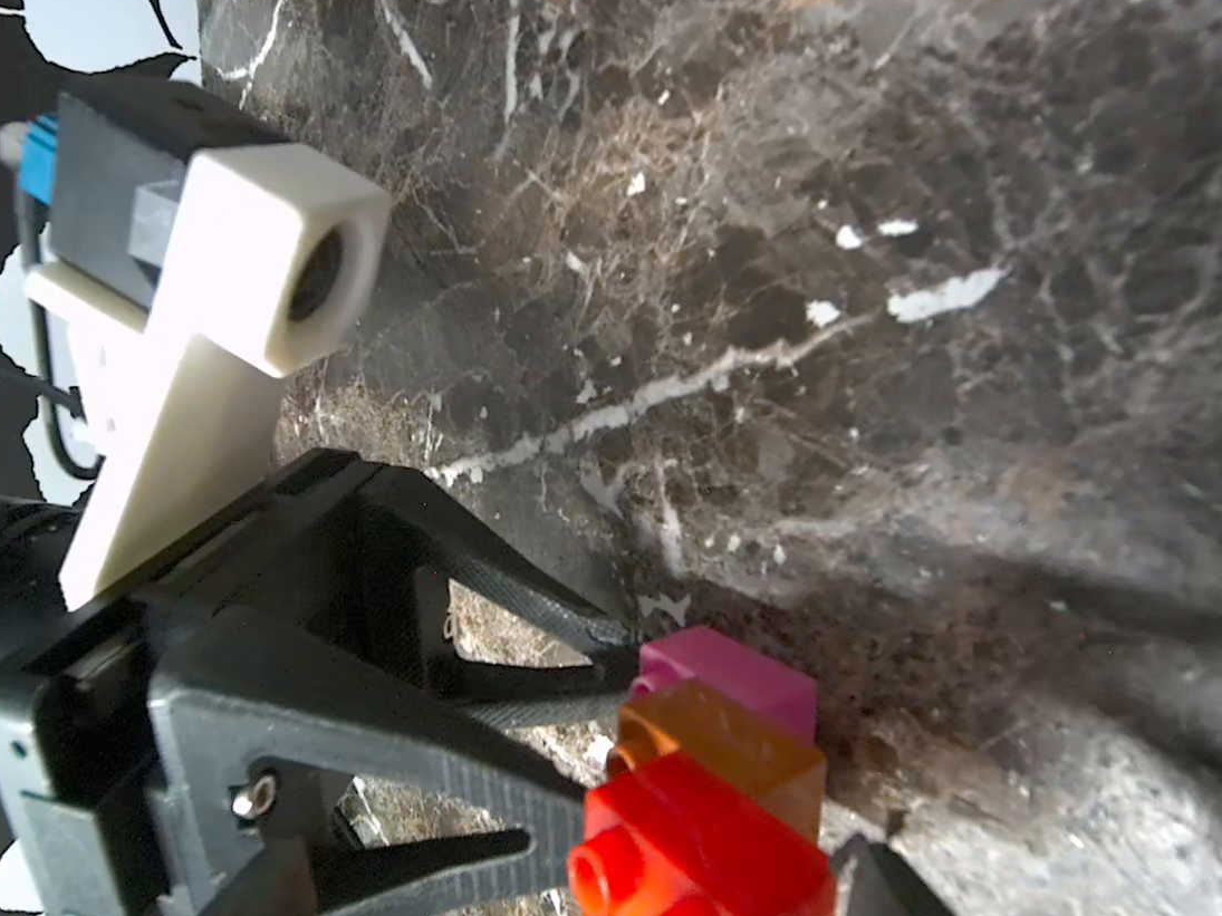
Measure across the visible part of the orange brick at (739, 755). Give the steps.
Actual size ≈ 3.4 cm
Edge pixels: (620, 717), (824, 782)
Size in the image = √((824 − 620)² + (782 − 717)²) = 214 px
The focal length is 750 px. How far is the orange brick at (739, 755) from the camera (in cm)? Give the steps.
Distance = focal length × actual size ÷ size in the image = 750 × 3.4 ÷ 214 = 11.9 cm
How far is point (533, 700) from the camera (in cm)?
18.1
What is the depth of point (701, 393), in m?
0.167
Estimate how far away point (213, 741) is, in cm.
12.2
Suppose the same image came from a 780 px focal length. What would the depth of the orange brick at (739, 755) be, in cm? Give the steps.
Distance = focal length × actual size ÷ size in the image = 780 × 3.4 ÷ 214 = 12.4 cm
